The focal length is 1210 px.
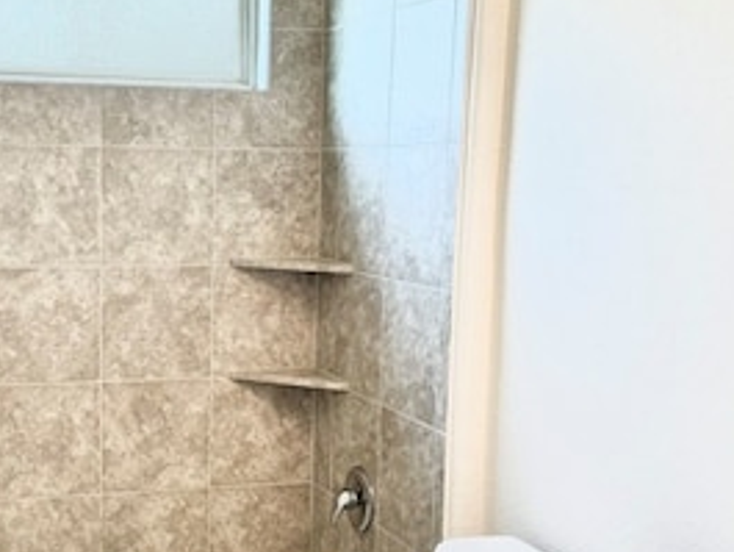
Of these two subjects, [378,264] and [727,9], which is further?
[378,264]

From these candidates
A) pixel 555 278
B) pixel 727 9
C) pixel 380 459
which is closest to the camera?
pixel 727 9

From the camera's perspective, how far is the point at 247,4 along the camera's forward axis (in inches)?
137

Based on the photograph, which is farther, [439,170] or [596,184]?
[439,170]

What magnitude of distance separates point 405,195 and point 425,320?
0.33 m

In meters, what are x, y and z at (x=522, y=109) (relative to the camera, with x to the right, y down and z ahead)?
(0.31, -0.34, 2.64)

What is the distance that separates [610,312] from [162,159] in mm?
1462

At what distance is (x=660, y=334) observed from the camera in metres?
2.19

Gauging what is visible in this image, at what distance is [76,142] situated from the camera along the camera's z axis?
10.6ft

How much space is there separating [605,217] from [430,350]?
64cm

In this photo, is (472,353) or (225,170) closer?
(472,353)

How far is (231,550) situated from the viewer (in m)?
3.51

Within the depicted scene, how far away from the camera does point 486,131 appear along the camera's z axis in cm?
271

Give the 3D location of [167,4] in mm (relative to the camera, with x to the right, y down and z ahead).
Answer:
(-556, -751, 3385)

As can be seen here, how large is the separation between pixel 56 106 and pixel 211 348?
795 mm

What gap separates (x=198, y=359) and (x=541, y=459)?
3.96ft

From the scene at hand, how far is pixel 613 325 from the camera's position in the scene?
7.63 ft

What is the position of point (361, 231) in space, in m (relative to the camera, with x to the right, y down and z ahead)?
(-0.02, -0.11, 3.27)

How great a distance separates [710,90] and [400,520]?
136 centimetres

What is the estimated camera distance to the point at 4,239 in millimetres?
3160

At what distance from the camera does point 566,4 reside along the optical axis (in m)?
2.48

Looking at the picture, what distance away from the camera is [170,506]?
3.42 m

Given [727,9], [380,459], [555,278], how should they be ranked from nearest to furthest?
1. [727,9]
2. [555,278]
3. [380,459]
